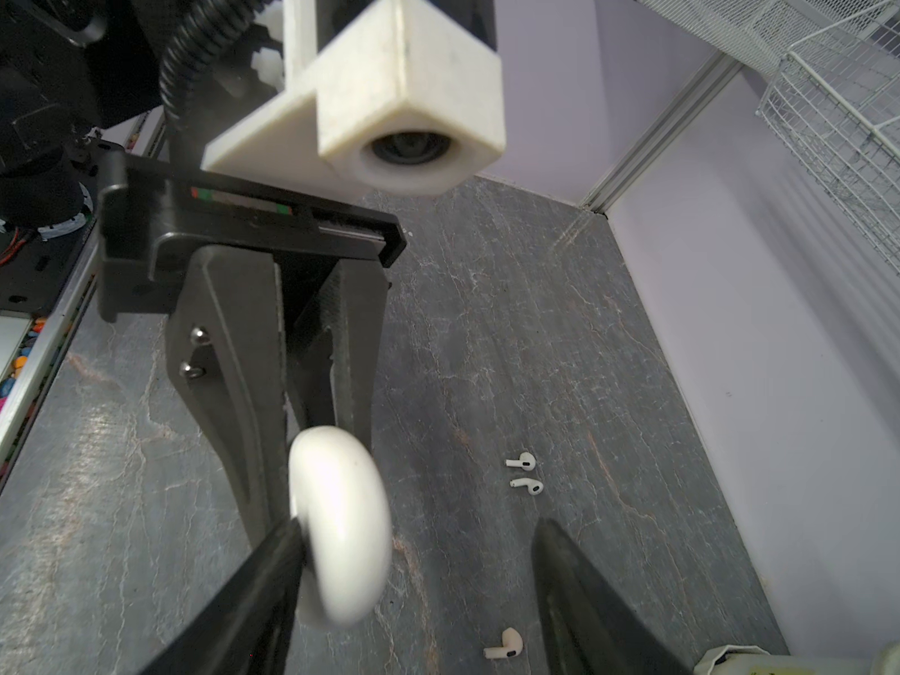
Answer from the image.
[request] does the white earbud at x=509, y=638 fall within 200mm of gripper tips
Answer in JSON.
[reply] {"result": false}
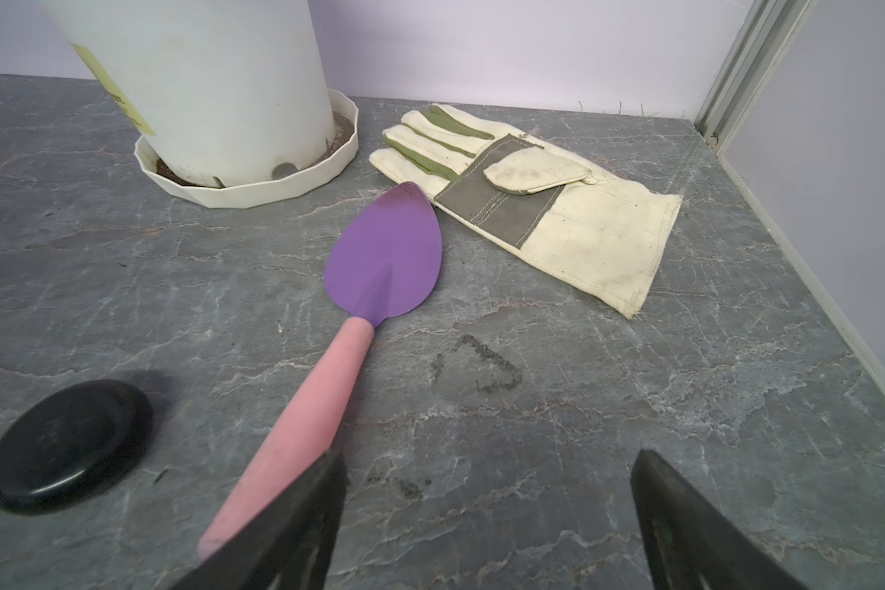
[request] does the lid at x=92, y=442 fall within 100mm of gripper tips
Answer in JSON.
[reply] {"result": false}
